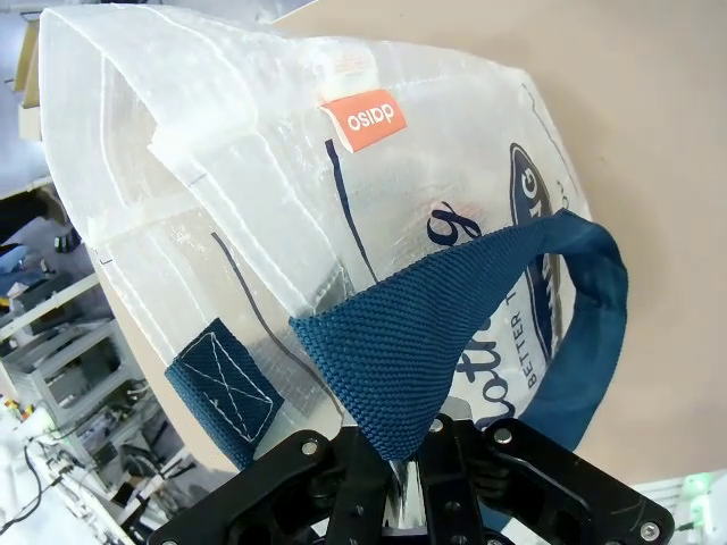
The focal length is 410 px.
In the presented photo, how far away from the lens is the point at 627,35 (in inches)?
9.69

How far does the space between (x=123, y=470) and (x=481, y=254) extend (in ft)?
6.691

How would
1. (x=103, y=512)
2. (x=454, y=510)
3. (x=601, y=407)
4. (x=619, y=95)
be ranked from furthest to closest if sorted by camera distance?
(x=103, y=512), (x=601, y=407), (x=619, y=95), (x=454, y=510)

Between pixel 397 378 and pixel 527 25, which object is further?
pixel 527 25

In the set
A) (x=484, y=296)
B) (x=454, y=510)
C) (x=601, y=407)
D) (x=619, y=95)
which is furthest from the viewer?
(x=601, y=407)

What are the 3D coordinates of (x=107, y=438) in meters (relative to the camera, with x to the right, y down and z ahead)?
(-1.126, 0.690, 1.452)

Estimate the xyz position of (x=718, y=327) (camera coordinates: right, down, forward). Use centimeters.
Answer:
(36.0, 4.7, 30.3)

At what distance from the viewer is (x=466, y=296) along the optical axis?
111 millimetres

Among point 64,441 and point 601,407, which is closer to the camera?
point 601,407

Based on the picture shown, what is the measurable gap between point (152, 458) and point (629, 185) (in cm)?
186.7

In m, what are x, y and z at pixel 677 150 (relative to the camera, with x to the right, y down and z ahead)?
(0.270, -0.113, 0.267)

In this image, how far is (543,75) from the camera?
0.290 metres

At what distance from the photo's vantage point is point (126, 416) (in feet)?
5.266

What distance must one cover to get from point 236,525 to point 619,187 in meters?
0.361

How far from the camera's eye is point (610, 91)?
0.273 m

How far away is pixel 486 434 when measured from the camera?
0.099 m

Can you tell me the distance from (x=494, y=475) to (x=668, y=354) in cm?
36.9

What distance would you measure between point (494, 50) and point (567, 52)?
63 mm

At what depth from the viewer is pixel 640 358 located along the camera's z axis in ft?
1.143

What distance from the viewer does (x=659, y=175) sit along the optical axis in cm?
28.2

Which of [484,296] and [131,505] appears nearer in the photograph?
[484,296]

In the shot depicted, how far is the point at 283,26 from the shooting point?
350mm

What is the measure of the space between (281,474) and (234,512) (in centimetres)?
1.6
